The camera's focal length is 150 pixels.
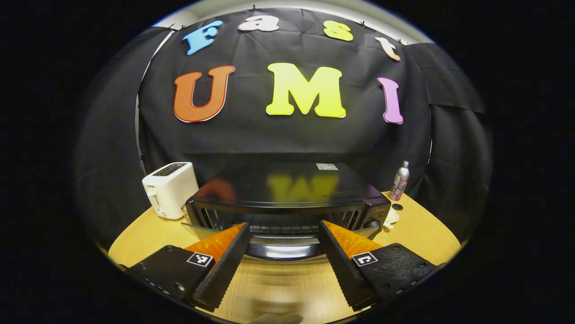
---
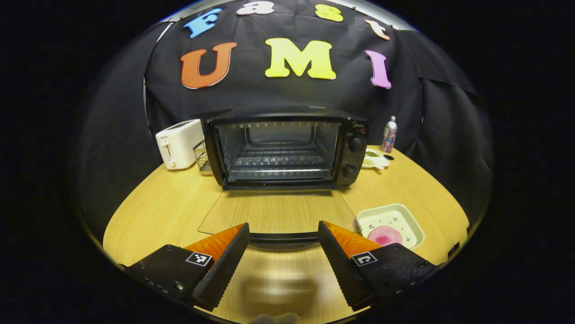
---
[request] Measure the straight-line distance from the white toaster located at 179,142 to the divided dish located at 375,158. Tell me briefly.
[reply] ~0.668 meters
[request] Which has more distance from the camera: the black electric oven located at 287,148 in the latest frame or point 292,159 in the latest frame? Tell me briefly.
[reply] The black electric oven located at 287,148 in the latest frame, I'd say.
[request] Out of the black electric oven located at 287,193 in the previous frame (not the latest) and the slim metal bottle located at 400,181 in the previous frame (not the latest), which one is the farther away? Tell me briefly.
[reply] That's the slim metal bottle.
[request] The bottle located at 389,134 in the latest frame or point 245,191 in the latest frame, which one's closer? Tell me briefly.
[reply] It looks like point 245,191 in the latest frame is nearer.
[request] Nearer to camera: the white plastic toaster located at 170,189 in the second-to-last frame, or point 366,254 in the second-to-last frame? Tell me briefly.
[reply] Point 366,254 in the second-to-last frame.
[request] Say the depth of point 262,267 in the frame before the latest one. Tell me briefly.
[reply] 0.222 meters, roughly.
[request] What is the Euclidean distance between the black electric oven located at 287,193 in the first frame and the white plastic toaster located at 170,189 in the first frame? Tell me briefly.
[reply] roughly 0.340 meters
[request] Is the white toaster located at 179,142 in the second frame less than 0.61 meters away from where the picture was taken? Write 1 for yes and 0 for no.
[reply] 1
